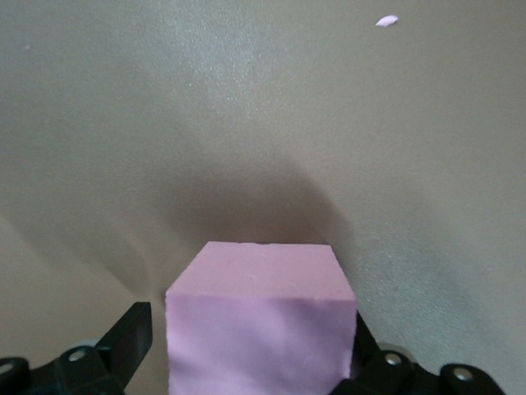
lateral gap from the jaws to the pink block (inches; count right as positive)	+0.4
Up/down to aim the fingers at the pink block (camera frame)	up
